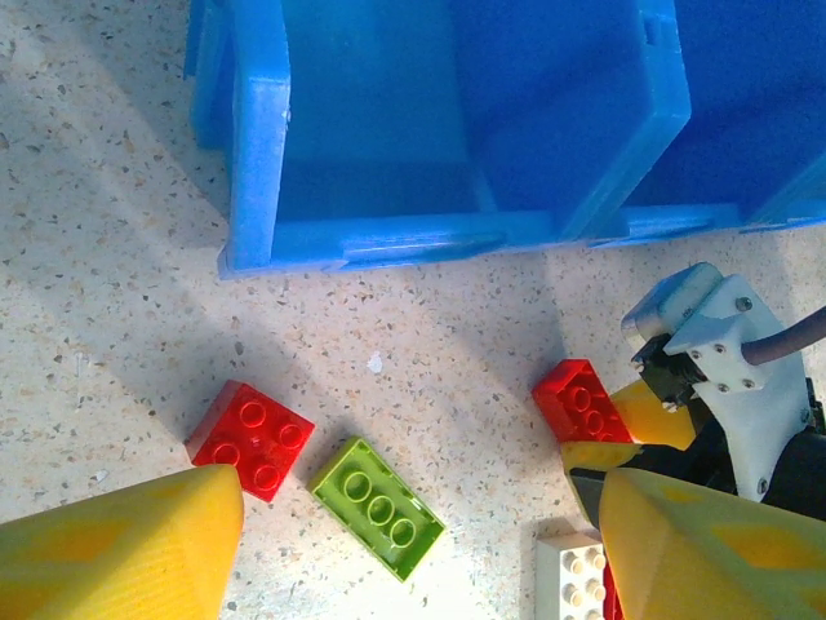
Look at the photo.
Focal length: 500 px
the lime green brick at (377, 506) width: 3.1 centimeters.
